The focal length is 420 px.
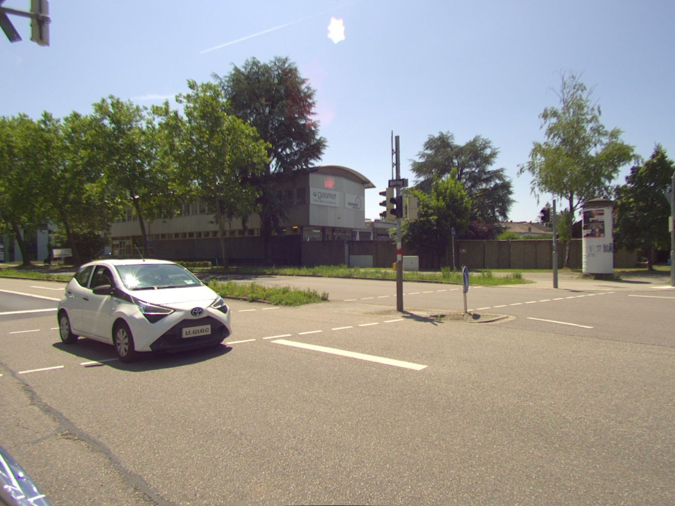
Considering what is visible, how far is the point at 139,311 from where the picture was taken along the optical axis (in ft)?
21.3

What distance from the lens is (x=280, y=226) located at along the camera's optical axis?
36.4m

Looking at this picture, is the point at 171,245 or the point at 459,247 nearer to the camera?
the point at 459,247

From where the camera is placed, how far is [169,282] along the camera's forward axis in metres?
7.64

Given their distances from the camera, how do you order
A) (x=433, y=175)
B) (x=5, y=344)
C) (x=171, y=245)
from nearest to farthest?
(x=5, y=344)
(x=171, y=245)
(x=433, y=175)

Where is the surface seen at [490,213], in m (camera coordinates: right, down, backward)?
(22.55, -5.56, -61.98)

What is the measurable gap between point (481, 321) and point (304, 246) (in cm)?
3131

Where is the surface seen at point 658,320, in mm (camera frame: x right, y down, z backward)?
(6578, 1335, -8648)

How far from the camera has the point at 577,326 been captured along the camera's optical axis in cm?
796

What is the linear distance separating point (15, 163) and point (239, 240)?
23995 millimetres

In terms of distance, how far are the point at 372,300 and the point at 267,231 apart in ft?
76.7

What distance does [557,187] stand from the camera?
3009 centimetres

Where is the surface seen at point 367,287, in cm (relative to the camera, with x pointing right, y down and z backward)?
(128, 143, -1815)

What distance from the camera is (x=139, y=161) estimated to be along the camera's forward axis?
32448mm

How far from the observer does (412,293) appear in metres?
15.4

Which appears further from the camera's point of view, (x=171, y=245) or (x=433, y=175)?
(x=433, y=175)

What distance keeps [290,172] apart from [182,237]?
2345 cm

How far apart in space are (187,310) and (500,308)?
7.67 meters

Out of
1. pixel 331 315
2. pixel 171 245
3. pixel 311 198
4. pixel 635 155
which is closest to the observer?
pixel 331 315

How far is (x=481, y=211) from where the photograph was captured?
55306 millimetres

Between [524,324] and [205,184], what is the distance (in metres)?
27.1

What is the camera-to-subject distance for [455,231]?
32.4 meters
